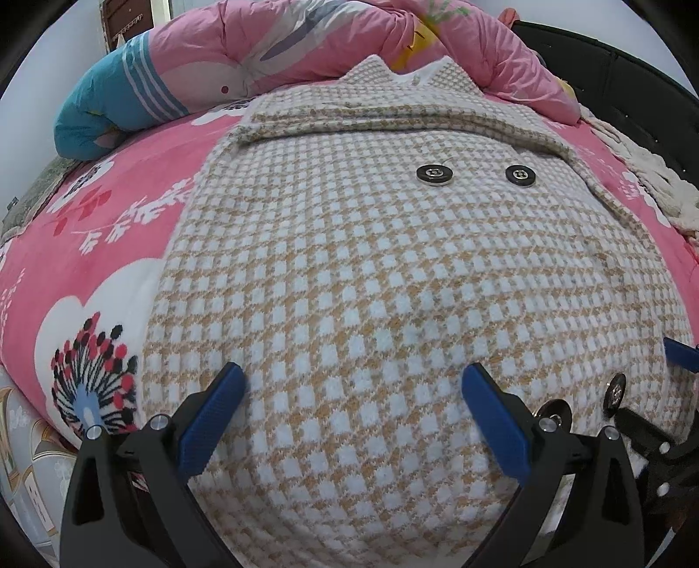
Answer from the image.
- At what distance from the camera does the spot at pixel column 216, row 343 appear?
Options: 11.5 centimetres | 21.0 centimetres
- 11.5 centimetres
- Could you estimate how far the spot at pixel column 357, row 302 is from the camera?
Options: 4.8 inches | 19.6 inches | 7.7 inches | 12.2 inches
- 4.8 inches
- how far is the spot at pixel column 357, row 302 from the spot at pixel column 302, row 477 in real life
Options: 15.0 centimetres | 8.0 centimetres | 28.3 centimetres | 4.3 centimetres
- 8.0 centimetres
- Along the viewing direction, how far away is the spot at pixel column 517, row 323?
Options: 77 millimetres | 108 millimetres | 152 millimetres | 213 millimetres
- 108 millimetres
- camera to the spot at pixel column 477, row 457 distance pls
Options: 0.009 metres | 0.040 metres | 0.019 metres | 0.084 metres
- 0.084 metres
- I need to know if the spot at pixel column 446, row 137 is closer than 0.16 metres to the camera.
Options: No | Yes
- No
